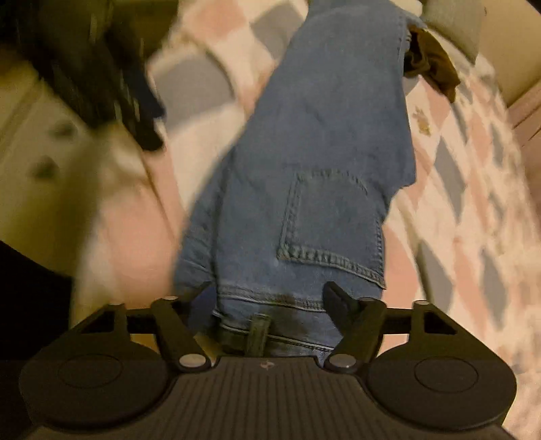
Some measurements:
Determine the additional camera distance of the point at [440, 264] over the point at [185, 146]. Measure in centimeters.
9.0
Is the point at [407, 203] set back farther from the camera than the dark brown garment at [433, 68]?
No
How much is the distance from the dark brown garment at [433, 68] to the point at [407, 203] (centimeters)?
39.6
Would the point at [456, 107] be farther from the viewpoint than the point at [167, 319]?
Yes
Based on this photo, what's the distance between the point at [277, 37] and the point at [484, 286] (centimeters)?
63.1
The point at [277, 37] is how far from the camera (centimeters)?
37.0
